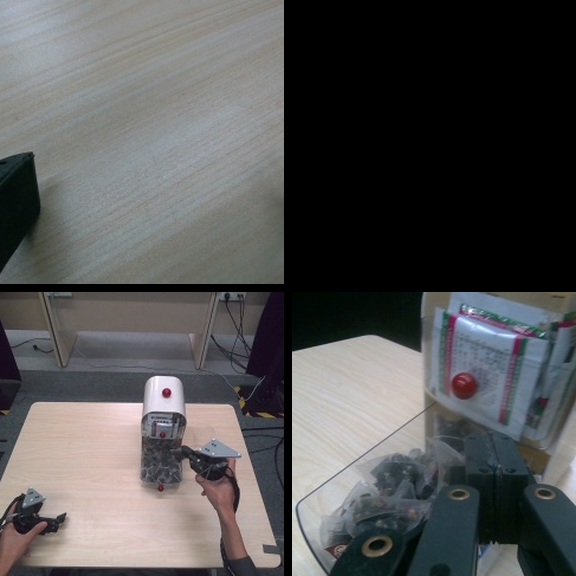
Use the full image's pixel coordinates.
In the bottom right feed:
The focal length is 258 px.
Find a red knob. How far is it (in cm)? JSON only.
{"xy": [464, 384], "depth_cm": 16.3}
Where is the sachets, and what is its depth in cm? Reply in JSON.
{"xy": [389, 490], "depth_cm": 20.4}
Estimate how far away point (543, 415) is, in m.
0.167
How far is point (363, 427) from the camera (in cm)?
34.7
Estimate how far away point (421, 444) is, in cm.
23.9
